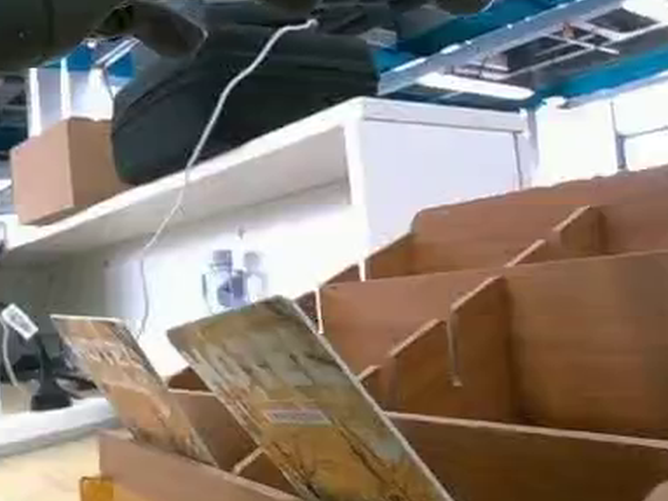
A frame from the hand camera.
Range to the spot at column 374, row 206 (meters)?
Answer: 0.555 m
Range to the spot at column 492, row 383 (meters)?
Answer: 0.221 m
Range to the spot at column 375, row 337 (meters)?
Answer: 0.280 m
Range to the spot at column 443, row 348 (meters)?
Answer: 0.212 m
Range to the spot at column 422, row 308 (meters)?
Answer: 0.259 m
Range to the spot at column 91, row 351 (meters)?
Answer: 0.207 m
